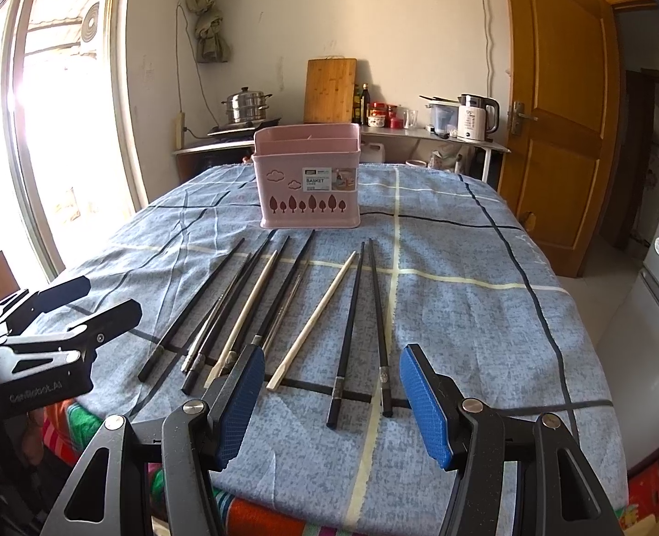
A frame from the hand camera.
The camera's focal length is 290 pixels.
- how far past the spot at (183, 248) is the spot at (229, 150), depth-wise
- 116.8 centimeters
- At what distance from the camera does the spot at (455, 364) appear?
- 19.8 centimeters
- The pink basket at (308, 183) is how far from the camera?
- 37.4 centimeters
- distance camera the spot at (435, 92)
- 139.1 centimeters
